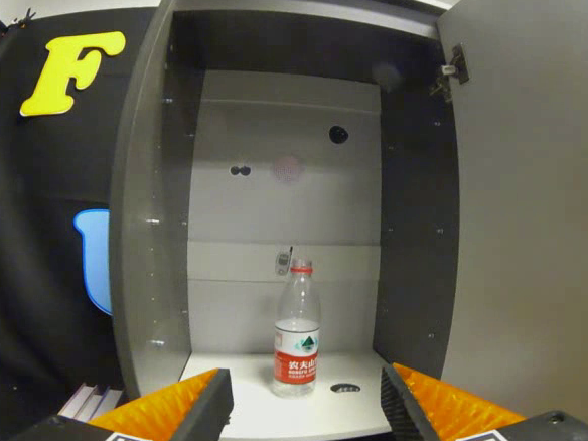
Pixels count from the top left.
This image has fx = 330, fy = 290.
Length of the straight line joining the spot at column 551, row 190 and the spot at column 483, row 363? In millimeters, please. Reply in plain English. The distance is about 211 millimeters.
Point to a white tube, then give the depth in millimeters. I can't find the white tube in this picture.
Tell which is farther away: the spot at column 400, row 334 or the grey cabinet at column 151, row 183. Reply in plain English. I think the spot at column 400, row 334.
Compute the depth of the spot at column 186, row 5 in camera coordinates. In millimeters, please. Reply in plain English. I'd estimate 297 millimeters.
